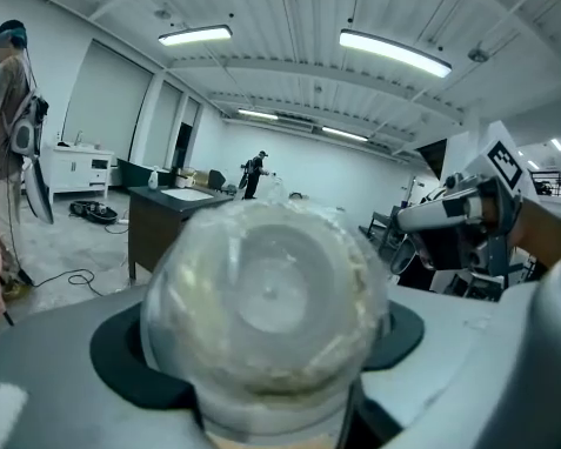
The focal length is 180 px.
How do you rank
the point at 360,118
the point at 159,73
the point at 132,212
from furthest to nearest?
1. the point at 360,118
2. the point at 159,73
3. the point at 132,212

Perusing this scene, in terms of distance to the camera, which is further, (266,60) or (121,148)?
(121,148)

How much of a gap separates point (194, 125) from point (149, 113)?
5.732ft

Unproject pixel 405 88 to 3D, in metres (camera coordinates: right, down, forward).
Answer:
(1.967, -1.967, 1.913)

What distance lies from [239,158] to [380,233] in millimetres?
5120

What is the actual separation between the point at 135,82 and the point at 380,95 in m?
4.72

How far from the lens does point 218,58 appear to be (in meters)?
2.12

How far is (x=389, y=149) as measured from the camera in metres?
4.66

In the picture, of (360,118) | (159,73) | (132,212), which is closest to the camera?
(132,212)

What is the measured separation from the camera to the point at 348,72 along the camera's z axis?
1.98 meters

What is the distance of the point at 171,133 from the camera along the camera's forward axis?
12.012 ft

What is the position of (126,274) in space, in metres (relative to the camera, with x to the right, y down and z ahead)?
(-1.257, 0.469, 1.179)

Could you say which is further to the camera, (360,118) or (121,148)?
(360,118)

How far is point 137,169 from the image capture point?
94.55 inches

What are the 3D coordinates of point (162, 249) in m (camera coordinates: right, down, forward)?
(-0.750, 0.186, 1.018)

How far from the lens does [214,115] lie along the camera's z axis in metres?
4.75

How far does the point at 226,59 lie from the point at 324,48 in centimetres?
175.4

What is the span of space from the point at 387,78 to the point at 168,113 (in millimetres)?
4673

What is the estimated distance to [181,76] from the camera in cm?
282.0

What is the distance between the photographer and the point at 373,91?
2.07m

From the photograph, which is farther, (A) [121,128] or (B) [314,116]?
(B) [314,116]

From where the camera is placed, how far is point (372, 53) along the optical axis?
146.9cm

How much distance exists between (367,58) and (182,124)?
4.66 m
